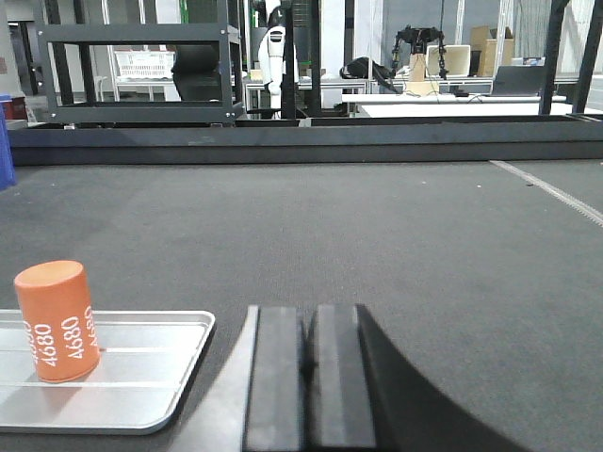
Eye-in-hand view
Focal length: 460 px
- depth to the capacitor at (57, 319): 34 cm
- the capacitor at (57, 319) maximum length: 9 cm
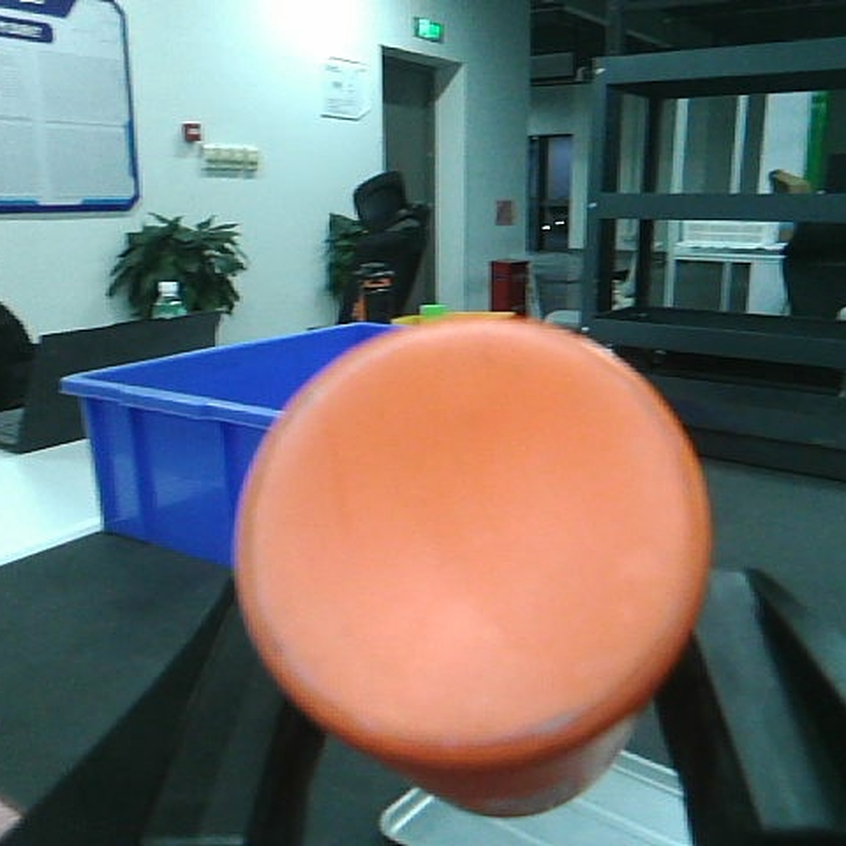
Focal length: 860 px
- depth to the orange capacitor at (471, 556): 9 cm
